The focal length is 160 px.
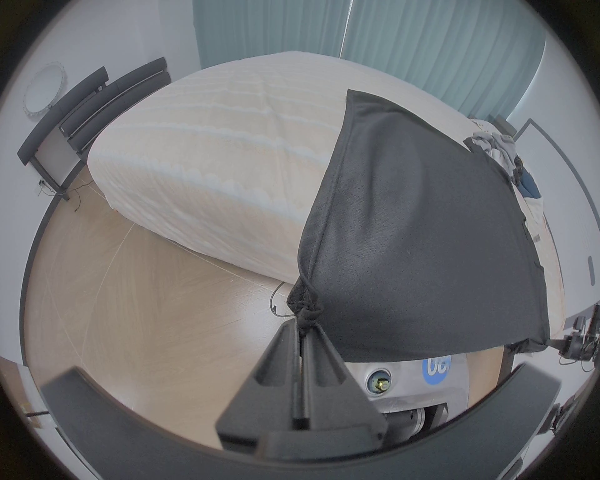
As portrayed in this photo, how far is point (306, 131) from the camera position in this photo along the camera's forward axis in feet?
0.630

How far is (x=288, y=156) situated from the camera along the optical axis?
16.8 cm

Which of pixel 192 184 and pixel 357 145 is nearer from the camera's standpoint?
pixel 192 184

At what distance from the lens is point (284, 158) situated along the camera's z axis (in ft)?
0.544

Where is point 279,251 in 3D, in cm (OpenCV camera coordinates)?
(-2.4, 1.5, 20.4)

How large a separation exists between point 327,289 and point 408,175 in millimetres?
173

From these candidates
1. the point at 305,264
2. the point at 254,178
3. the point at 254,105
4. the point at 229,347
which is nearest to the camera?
the point at 305,264

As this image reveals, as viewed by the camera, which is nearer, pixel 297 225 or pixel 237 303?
pixel 297 225

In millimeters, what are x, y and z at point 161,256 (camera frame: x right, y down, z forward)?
(-536, 64, 515)

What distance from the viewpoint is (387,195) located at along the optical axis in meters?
0.165

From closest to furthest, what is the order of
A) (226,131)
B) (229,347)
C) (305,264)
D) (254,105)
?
(305,264), (226,131), (254,105), (229,347)

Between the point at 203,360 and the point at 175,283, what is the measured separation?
0.924 feet

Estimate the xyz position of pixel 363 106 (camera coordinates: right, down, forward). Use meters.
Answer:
(0.126, -0.259, 0.246)

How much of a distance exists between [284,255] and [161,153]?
22.6cm

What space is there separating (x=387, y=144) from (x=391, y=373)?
1.219ft

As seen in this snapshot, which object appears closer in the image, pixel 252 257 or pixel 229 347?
pixel 252 257

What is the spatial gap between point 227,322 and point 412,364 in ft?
1.644

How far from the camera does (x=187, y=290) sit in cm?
48.0

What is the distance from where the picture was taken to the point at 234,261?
0.304 metres

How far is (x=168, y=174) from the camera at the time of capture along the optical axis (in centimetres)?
16.6

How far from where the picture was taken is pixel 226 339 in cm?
43.4

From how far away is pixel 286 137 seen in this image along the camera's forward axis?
18.2 cm

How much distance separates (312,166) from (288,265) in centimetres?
13.7
